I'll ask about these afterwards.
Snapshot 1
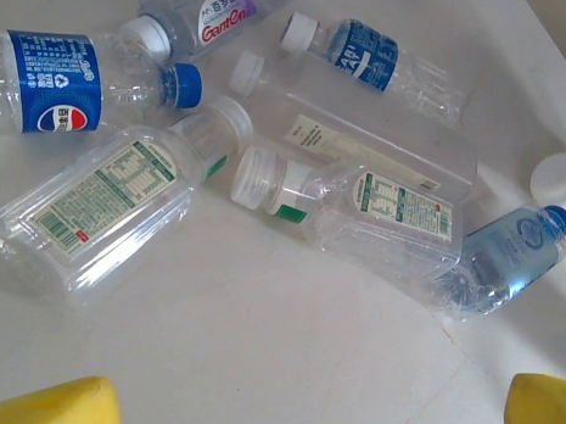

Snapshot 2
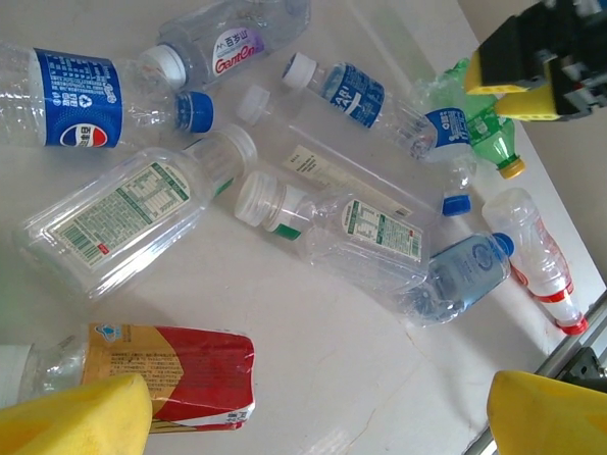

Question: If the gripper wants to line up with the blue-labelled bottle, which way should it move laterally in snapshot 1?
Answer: right

